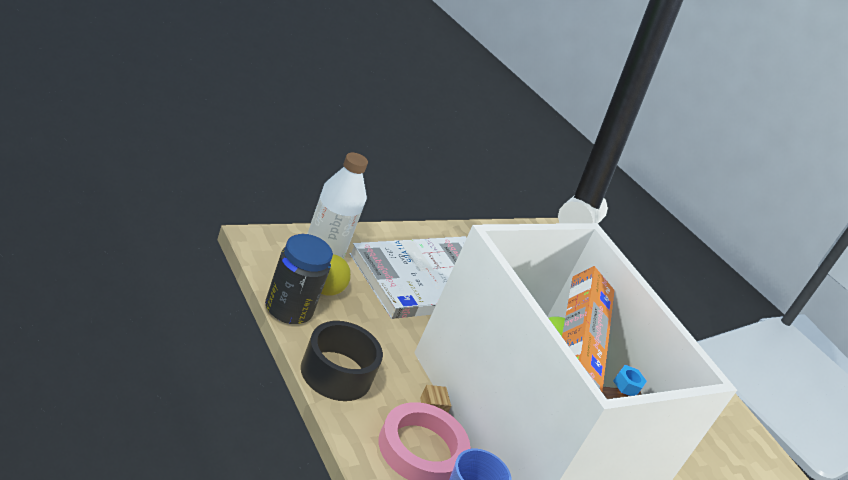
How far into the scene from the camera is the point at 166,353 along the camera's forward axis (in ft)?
8.21

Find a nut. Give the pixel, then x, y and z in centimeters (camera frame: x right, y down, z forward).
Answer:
(630,381), at (24.3, 16.7, 120.0)

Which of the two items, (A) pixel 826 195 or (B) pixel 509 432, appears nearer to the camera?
(B) pixel 509 432

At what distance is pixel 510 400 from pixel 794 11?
2768 millimetres

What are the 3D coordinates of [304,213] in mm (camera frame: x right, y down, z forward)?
(-371, -82, 3162)

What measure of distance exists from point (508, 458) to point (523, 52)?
3.49 meters

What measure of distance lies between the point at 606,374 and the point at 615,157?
323 mm

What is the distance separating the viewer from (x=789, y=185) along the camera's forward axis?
3592 millimetres

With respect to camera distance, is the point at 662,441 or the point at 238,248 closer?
the point at 662,441

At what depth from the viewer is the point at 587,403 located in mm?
1069

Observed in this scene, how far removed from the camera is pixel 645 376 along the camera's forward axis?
1.26 metres

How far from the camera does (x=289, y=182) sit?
3.27 metres

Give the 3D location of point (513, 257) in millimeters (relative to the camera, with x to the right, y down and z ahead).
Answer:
(114, 22, 1298)

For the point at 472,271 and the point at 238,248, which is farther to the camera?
the point at 238,248

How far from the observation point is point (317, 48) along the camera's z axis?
4.08 metres

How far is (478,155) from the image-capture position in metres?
3.83

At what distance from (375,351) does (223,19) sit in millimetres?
3008

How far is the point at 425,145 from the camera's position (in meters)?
3.76
